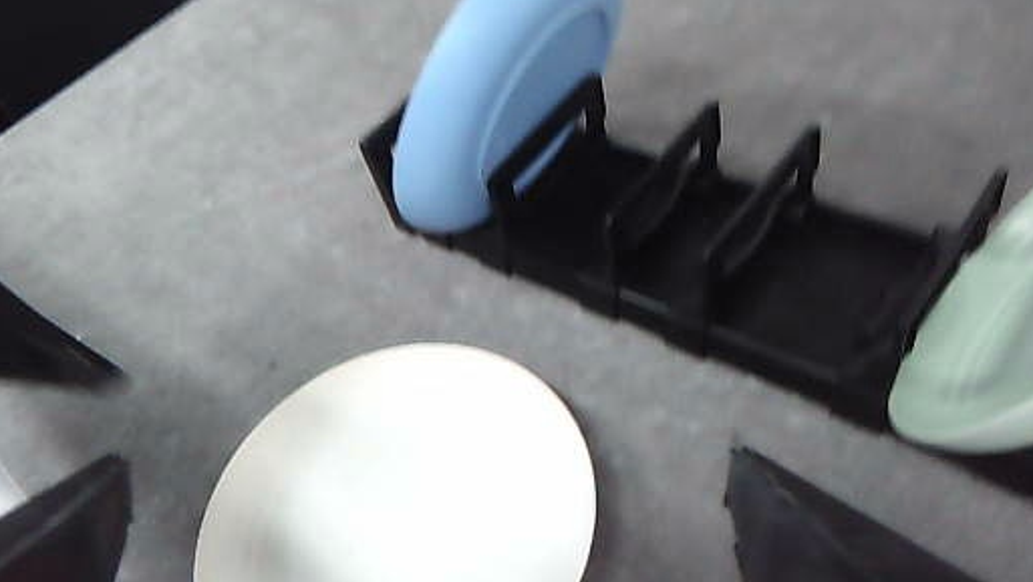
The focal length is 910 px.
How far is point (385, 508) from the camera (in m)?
0.469
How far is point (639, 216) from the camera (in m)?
0.502
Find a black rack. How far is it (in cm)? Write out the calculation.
Position in the image: (764, 276)
Edge pixels: (619, 317), (710, 104)
Size in pixels = √((710 − 619)² + (317 − 104)²) = 232 px
True size ≈ 12.8 cm
Depth = focal length × true size ÷ size in pixels = 910 × 12.8 ÷ 232 = 50.2 cm
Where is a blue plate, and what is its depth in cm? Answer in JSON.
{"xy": [530, 29], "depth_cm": 45.1}
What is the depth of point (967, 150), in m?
0.518
